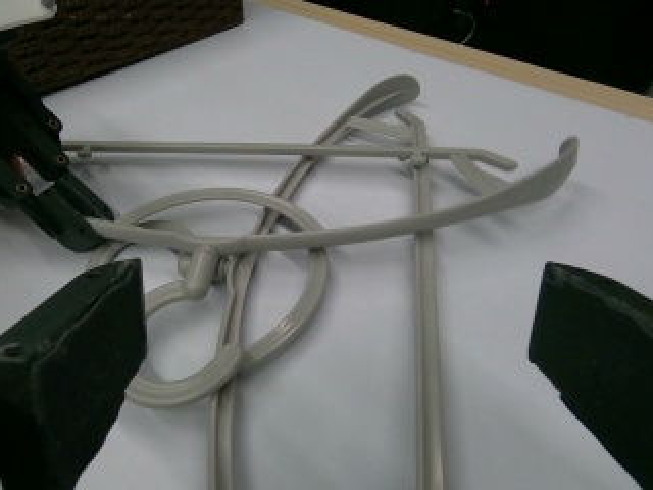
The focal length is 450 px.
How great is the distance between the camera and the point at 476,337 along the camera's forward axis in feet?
0.72

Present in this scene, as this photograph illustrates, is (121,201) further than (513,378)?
Yes

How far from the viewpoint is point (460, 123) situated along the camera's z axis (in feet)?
1.18

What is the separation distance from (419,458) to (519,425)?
46mm

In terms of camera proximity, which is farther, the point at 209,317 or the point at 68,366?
the point at 209,317

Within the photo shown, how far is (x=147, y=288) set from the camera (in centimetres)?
23.6

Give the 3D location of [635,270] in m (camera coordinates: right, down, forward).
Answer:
(0.167, 0.014, 0.253)

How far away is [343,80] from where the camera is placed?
411 mm

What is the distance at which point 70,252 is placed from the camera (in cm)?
25.3

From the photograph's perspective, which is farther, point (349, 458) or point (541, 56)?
point (541, 56)

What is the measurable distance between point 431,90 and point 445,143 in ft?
0.28

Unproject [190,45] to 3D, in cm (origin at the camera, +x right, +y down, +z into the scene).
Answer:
(-14.8, -21.7, 47.1)

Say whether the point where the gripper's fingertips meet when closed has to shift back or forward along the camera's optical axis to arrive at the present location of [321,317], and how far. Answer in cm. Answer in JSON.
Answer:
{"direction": "forward", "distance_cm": 11.2}

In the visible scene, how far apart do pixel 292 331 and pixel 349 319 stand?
31 millimetres

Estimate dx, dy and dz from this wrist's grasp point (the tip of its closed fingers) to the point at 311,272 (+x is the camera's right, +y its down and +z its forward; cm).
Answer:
(-0.9, 0.8, 12.6)

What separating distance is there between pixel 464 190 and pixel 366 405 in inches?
6.52

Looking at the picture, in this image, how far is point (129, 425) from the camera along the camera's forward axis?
0.598ft

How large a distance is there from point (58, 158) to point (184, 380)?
15.2 centimetres

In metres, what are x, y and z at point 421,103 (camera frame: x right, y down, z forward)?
(0.080, -0.120, 0.383)

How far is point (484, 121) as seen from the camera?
1.187 feet

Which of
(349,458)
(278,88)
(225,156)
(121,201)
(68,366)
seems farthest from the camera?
(278,88)

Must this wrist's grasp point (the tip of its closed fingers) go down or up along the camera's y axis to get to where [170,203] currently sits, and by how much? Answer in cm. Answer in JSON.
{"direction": "up", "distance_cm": 3.3}

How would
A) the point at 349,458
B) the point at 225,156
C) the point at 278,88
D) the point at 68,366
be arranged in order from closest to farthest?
the point at 68,366, the point at 349,458, the point at 225,156, the point at 278,88

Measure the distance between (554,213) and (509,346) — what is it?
110mm

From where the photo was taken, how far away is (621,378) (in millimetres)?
74

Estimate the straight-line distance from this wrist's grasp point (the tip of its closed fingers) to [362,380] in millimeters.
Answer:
105

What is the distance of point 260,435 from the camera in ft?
0.60
